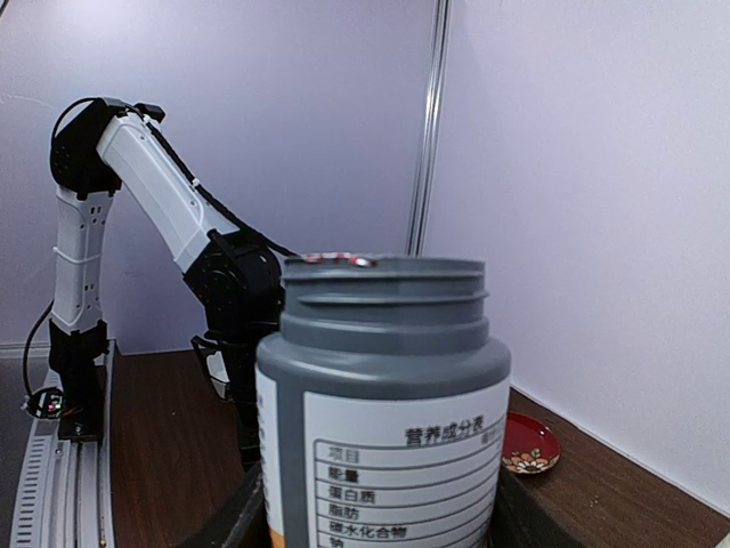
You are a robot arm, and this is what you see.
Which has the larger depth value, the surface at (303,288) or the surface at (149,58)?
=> The surface at (149,58)
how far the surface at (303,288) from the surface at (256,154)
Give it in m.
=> 0.746 meters
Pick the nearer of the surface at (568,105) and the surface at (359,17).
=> The surface at (568,105)
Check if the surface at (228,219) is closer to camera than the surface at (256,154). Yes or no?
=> Yes
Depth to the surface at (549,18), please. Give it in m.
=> 0.622 meters
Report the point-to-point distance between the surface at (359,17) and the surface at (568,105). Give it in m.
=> 0.499 meters
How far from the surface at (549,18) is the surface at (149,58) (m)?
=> 0.791 meters
